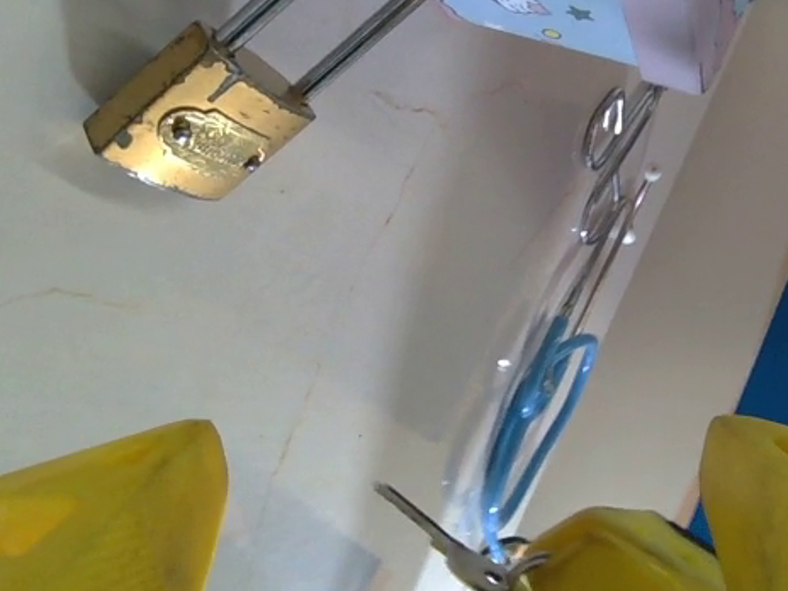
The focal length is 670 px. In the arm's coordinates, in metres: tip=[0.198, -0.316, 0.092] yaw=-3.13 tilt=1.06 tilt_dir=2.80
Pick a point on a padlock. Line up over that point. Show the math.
Padlock: at (206, 111)
Going straight down, the gripper lands at: (111, 255)
Error right in the picture ≈ 0.016 m
Error up in the picture ≈ 0.029 m
Picture right, in the arm's axes = (cos(yaw), sin(yaw)) = (cos(-3.13), sin(-3.13)) = (-1.000, -0.012)
Picture up, in the arm's axes = (-sin(yaw), cos(yaw)) = (0.012, -1.000)
Move = error right × picture right + error up × picture up = 0.016 × (-1.000, -0.012) + 0.029 × (0.012, -1.000) = (-0.016, -0.029) m
New position = tip + move = (0.198, -0.316) + (-0.016, -0.029) = (0.182, -0.345) m
Length of the move = √((-0.016)² + (-0.029)²) = 0.033 m
Lined up before the move (within 0.02 m)? 0.033 ≥ 0.02, so no
